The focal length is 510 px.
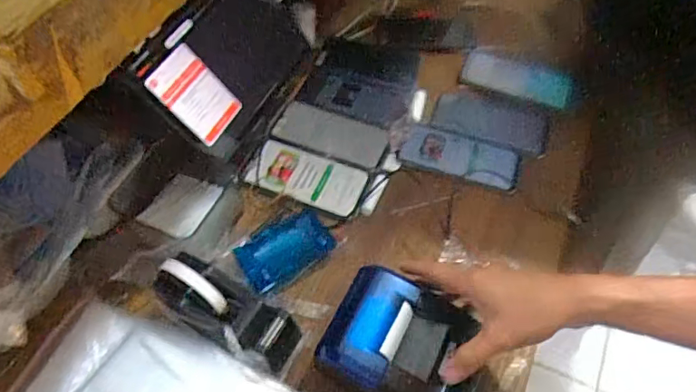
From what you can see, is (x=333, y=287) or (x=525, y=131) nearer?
(x=333, y=287)

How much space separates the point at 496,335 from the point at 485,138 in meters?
0.360

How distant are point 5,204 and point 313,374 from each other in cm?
36.9

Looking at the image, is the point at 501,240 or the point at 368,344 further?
the point at 501,240

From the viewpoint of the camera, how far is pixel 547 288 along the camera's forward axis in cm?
43.1

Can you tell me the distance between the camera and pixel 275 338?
499 millimetres

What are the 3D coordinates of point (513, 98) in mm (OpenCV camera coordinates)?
(248, -146, 765)

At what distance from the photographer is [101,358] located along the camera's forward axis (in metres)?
0.528

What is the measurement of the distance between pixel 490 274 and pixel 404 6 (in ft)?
2.071

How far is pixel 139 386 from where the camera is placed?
0.493 m

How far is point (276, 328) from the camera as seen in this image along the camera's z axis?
505 mm

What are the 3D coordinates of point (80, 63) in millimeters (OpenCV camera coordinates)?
(-160, -79, 304)

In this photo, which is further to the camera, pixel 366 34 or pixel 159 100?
pixel 366 34

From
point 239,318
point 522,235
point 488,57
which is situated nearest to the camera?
point 239,318

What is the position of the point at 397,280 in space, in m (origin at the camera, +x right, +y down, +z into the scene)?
(0.050, 0.085, 0.512)

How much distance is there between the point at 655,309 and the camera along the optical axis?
397mm

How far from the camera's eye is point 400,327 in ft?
1.606

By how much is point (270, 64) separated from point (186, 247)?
0.360 meters

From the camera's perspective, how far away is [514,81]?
0.772 metres

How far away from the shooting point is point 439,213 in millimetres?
656

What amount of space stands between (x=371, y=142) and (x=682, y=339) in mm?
433

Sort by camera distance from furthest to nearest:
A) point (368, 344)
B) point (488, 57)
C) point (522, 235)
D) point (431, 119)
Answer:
point (488, 57) → point (431, 119) → point (522, 235) → point (368, 344)

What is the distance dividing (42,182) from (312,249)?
1.002 feet
